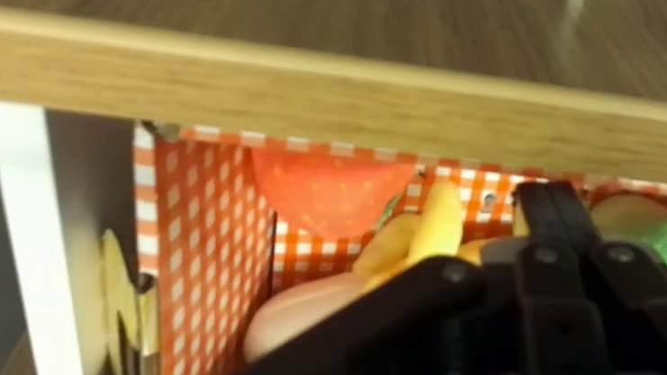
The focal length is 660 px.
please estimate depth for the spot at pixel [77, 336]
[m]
The spot at pixel [77, 336] sits about 0.215 meters away.
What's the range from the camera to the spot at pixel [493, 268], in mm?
About 130 millimeters.
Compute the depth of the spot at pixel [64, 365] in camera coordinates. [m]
Roughly 0.223 meters.
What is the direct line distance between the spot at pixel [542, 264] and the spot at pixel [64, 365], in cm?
Roughly 16.4 centimeters.
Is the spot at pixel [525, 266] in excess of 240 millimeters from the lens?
No.
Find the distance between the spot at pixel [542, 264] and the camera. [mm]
Close to 121 millimeters.
